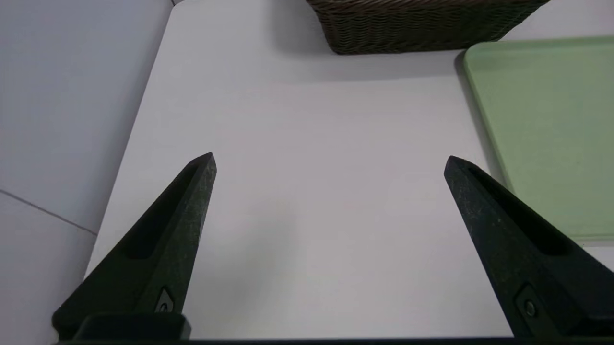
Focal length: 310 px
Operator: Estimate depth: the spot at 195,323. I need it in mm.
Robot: ~271 millimetres
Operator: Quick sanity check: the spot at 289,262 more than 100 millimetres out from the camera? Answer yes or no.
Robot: yes
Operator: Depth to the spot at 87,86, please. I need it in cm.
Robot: ~33.4 centimetres
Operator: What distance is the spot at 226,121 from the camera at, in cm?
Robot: ~38.1 centimetres
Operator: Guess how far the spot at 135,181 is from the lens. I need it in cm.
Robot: ~34.7 centimetres
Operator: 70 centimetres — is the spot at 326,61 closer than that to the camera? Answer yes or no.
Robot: yes
